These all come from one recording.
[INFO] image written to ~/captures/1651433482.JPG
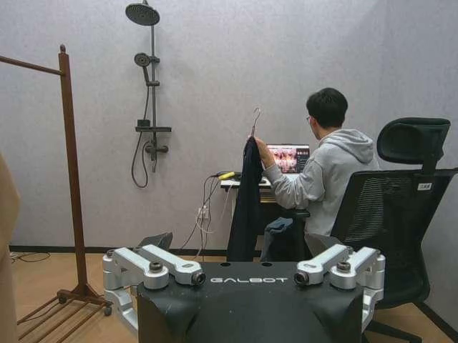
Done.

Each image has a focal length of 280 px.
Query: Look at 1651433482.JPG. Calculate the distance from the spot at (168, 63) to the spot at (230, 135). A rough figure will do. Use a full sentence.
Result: The distance separating the spot at (168, 63) and the spot at (230, 135) is roughly 76 cm.
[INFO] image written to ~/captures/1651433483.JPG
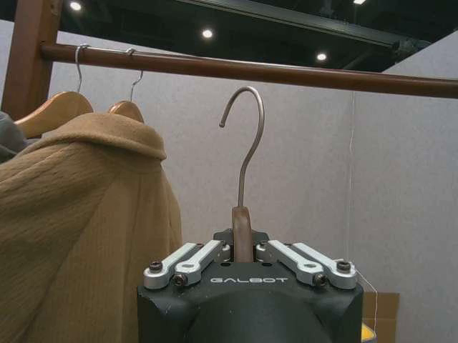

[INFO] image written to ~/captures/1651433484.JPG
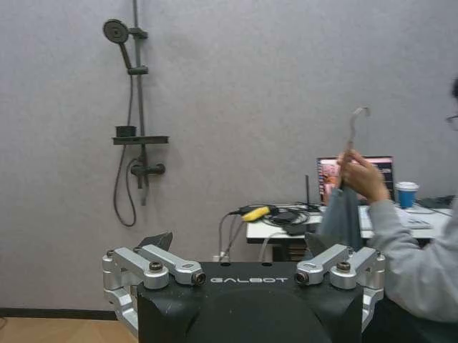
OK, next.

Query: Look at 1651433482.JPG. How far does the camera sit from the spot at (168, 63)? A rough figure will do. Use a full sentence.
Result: The camera is separated from the spot at (168, 63) by 224 cm.
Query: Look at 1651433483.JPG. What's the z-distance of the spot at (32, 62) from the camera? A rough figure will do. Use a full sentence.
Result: By my estimate, the spot at (32, 62) is 38 cm from the camera.
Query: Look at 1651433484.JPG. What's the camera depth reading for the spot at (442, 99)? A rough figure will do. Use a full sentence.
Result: The camera's distance to the spot at (442, 99) comes out to 136 cm.
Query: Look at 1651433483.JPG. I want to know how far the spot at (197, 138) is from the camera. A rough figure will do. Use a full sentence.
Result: Along the camera's viewing axis, the spot at (197, 138) is 95 cm out.
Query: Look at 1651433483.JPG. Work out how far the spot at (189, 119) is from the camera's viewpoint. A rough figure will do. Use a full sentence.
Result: The spot at (189, 119) appears at a camera distance of 94 cm.
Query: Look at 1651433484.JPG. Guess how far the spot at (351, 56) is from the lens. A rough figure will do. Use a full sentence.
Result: The range from the camera to the spot at (351, 56) is 138 cm.
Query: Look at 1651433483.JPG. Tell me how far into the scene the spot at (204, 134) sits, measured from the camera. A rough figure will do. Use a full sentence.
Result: The depth of the spot at (204, 134) is 95 cm.
